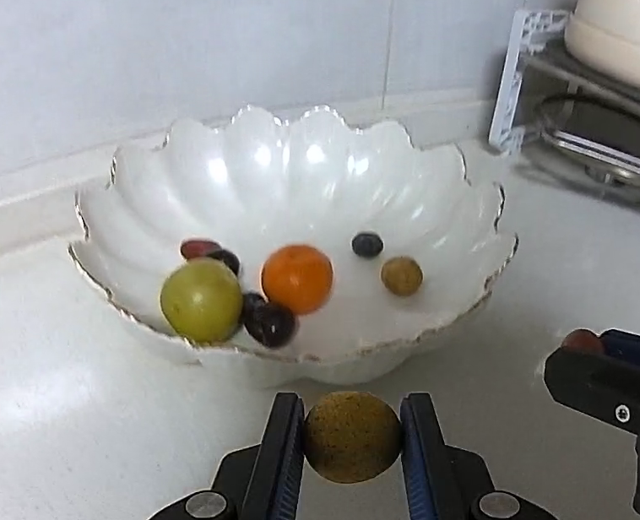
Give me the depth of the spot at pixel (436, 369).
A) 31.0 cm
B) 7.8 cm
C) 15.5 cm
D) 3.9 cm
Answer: A
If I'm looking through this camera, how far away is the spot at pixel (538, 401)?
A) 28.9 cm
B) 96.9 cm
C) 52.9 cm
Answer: A
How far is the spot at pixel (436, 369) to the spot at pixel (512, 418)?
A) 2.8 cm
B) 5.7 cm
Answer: B
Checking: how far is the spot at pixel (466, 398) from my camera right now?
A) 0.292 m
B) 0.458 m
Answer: A
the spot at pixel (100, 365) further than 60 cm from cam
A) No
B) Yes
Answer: A
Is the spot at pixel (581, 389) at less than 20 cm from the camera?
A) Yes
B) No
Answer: A
